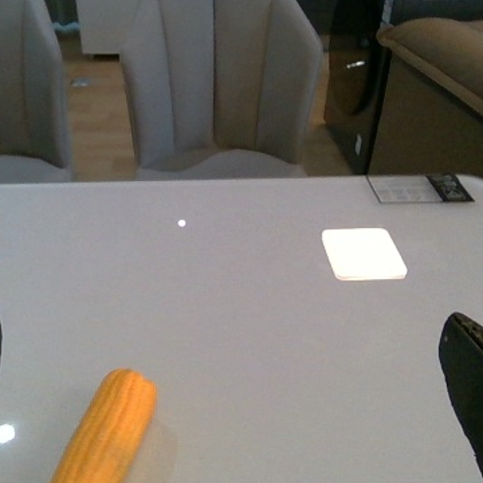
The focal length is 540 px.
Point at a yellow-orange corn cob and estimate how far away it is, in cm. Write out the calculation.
Pixel: (99, 444)
Edges: (69, 440), (129, 468)
Apparent span = √((129 − 69)² + (468 − 440)²) = 66 px
True span ≈ 4.9 cm
Distance from the camera = focal length × true span ÷ apparent span = 540 × 4.9 ÷ 66 = 40.1 cm
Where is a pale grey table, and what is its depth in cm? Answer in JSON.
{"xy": [256, 324], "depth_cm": 57.5}
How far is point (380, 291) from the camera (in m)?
0.617
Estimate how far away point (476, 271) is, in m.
0.647
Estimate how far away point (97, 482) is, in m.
0.372
